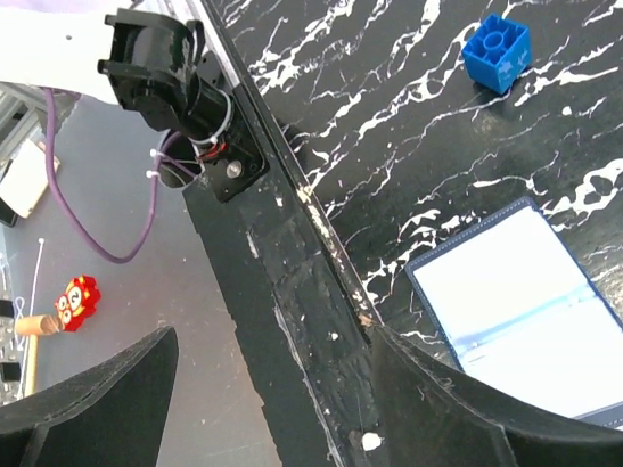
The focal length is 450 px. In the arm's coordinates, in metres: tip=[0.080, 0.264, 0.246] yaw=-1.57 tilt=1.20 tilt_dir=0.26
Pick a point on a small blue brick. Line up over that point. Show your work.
Small blue brick: pixel (498, 51)
Spot straight below the gripper: (442, 370)
Offset right in the image ≈ 0.070 m
Offset up in the image ≈ 0.222 m
Image right, in the arm's axes = (cos(yaw), sin(yaw)) = (cos(-1.57), sin(-1.57)) = (0.001, -1.000)
Image up, in the arm's axes = (-sin(yaw), cos(yaw)) = (1.000, 0.001)
Move = offset right × image right + offset up × image up = 0.070 × (0.001, -1.000) + 0.222 × (1.000, 0.001) = (0.222, -0.070) m
New position = tip + move = (0.080, 0.264) + (0.222, -0.070) = (0.302, 0.194) m
Length of the move = √(0.222² + (-0.070)²) = 0.233 m
Already lined up (within 0.02 m)? 0.233 ≥ 0.02, so no
